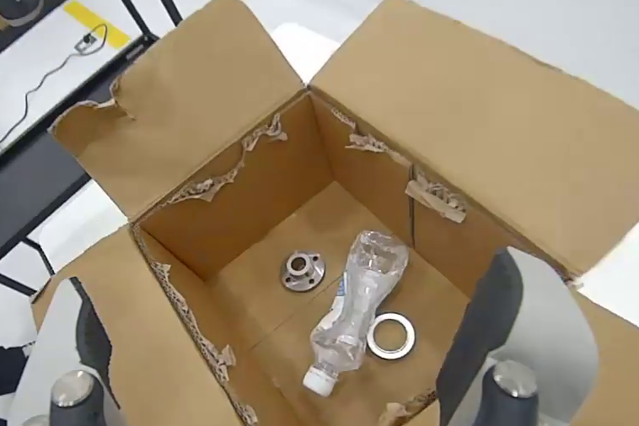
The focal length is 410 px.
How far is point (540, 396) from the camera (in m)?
0.08
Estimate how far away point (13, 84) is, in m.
1.99
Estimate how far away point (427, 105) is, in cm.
34.8
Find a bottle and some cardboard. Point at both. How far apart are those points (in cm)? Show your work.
Bottle: at (378, 256), depth: about 44.3 cm
Cardboard: at (229, 166), depth: about 43.7 cm
Difference in the image plane: about 18.7 cm
Depth difference = 44.3 - 43.7 = 0.6 cm
Total distance = sqrt(difference in the image plane^2 + depth difference^2) = sqrt(18.7^2 + 0.6^2) = 18.7 cm
